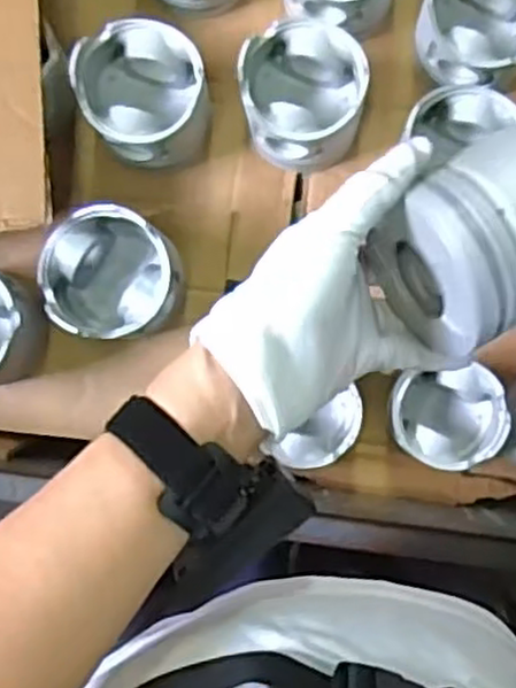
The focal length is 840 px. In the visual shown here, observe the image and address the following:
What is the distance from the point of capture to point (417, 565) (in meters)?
0.58

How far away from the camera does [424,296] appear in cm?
43.8

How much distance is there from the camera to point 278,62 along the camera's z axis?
64.6 cm

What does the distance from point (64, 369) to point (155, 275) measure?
135 mm

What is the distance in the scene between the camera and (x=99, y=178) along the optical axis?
680 millimetres

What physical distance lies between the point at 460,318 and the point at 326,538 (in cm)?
23.5

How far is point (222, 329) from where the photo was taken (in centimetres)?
36.3

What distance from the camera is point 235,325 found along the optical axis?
1.189 feet

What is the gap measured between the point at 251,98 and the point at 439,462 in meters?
0.32

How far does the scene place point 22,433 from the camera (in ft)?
2.29

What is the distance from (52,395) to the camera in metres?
0.70

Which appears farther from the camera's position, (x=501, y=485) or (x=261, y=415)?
(x=501, y=485)

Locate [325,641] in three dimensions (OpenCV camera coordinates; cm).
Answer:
(3.0, 13.0, 36.8)

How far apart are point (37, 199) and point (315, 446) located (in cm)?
29.1

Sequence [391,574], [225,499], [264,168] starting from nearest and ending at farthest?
1. [225,499]
2. [391,574]
3. [264,168]

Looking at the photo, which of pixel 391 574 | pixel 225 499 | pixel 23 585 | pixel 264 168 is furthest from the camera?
pixel 264 168

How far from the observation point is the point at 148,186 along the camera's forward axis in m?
0.69

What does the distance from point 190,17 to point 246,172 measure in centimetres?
14.0

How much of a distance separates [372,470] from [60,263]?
0.33 meters

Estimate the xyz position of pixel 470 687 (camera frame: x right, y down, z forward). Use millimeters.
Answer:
(92, 148, 357)

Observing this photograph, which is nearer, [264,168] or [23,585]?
[23,585]

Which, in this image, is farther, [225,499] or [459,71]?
[459,71]

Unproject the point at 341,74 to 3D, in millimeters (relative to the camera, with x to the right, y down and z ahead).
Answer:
(64, -206, 637)
